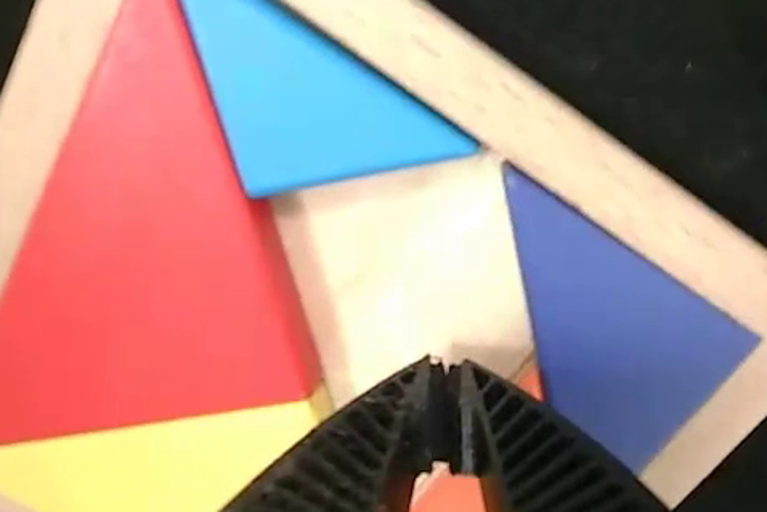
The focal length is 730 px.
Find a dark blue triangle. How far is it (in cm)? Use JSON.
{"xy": [616, 313], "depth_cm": 11.1}
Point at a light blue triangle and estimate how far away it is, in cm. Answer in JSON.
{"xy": [297, 98], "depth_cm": 9.8}
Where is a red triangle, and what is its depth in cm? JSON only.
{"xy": [137, 252], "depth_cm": 10.5}
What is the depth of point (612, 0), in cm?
9.8
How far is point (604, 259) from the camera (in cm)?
10.7
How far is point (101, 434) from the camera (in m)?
0.118
